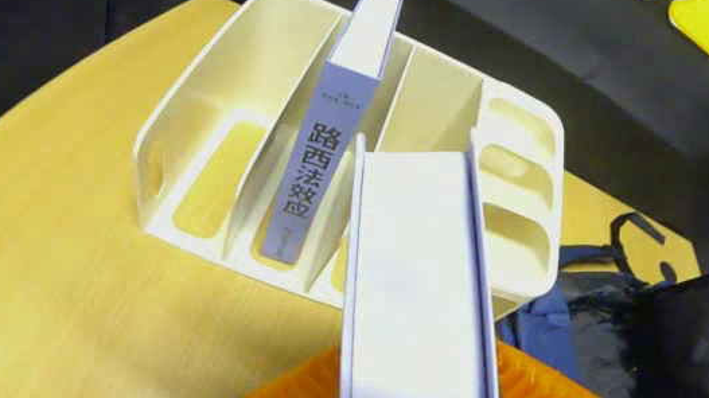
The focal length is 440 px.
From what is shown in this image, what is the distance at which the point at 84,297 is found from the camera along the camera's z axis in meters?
0.311

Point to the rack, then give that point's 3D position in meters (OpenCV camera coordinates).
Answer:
[202,123], at (-0.157, -0.084, 0.409)

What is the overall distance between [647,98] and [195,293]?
2.201ft

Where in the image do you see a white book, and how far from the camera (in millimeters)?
[419, 351], 103 millimeters

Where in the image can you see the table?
(14, 311)

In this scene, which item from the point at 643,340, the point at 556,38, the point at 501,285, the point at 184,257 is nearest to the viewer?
the point at 501,285

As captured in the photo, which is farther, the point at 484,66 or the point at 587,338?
the point at 484,66

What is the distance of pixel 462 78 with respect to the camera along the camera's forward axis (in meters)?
0.400

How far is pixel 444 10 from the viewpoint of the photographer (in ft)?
1.774

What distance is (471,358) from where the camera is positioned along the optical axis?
0.100 metres

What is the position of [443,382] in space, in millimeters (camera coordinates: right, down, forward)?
(21, 53, 97)

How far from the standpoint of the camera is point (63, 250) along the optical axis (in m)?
0.326

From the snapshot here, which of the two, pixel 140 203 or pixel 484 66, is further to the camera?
pixel 484 66

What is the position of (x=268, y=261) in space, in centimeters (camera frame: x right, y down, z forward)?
(-8.2, 6.7, 39.4)

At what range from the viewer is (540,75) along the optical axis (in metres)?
0.564

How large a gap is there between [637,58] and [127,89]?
70.8cm

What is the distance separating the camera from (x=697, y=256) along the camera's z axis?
2.261 ft

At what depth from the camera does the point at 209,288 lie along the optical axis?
0.361 metres

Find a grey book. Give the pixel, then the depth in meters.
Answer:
(323,149), 0.273 meters

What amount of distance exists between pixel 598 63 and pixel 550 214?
0.347 m

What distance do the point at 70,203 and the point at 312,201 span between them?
25.4 centimetres
